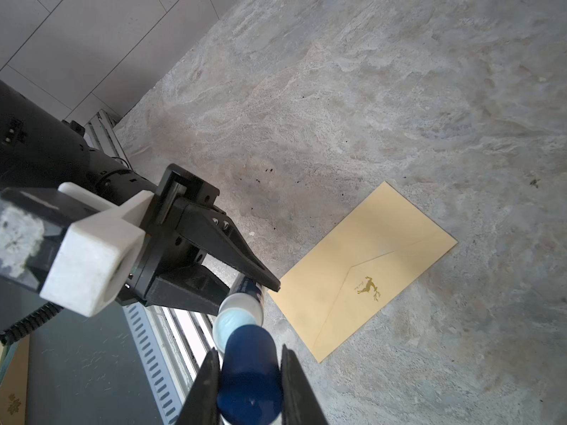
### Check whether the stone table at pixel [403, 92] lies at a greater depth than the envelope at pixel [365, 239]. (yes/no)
Yes.

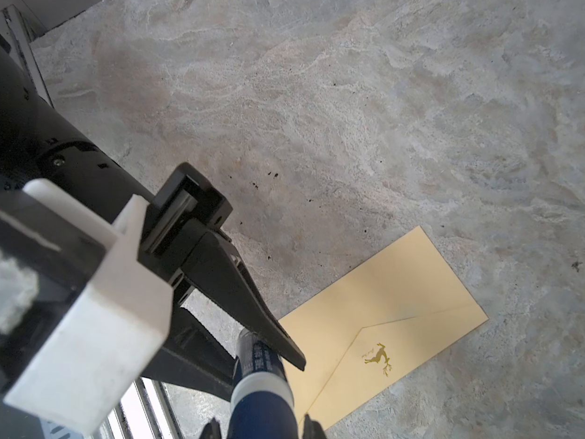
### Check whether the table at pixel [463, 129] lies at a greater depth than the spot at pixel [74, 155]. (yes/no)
Yes.

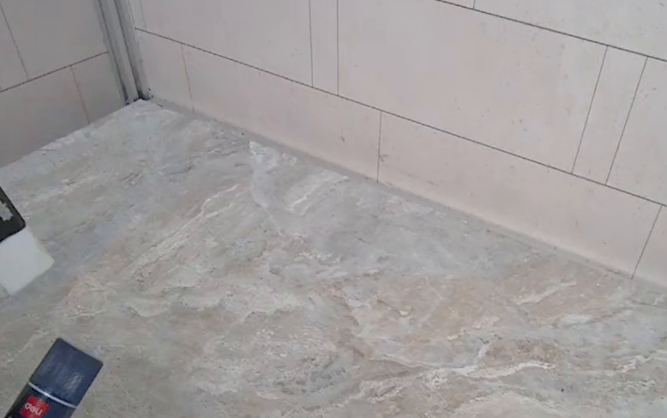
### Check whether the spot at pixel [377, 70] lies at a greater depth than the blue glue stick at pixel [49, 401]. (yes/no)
Yes.

